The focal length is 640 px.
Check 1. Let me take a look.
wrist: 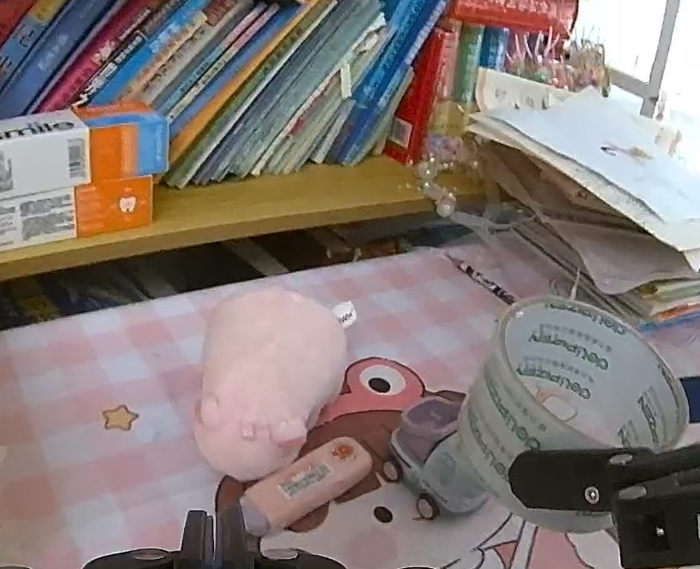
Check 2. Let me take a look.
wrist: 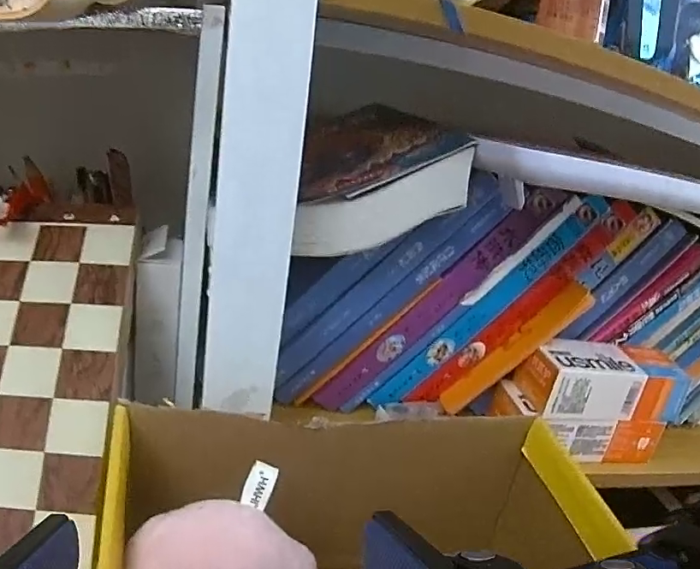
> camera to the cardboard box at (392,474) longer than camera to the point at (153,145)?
No
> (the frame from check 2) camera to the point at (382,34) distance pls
~42.1cm
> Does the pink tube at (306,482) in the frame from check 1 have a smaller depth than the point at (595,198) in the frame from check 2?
Yes
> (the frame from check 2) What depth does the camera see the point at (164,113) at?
~56.5cm
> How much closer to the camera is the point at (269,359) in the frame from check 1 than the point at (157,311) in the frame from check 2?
10.3cm
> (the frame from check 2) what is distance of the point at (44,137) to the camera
~54.3cm
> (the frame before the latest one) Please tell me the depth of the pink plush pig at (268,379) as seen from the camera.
~29.4cm
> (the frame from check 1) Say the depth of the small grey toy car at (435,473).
~29.6cm
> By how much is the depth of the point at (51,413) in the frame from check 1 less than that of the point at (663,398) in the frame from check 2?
13.9cm
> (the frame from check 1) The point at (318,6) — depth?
~50.0cm
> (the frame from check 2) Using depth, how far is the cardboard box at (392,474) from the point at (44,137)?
~44.2cm
